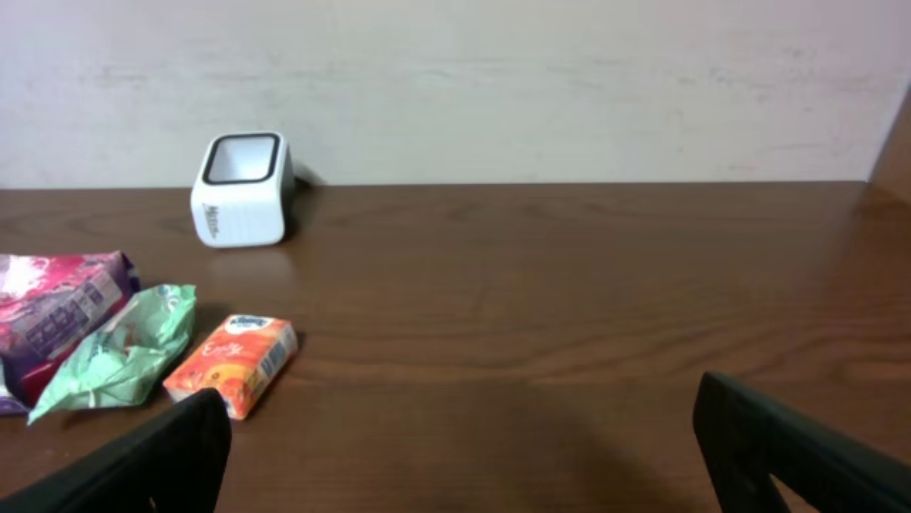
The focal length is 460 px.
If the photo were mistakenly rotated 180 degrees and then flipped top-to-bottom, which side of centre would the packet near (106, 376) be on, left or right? Right
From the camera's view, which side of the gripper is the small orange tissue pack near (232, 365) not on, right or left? Right
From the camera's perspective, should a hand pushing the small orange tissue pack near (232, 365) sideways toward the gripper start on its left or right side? Left
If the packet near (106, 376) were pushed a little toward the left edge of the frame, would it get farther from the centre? Yes
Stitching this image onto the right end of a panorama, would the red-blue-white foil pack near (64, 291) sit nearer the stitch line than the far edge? Yes
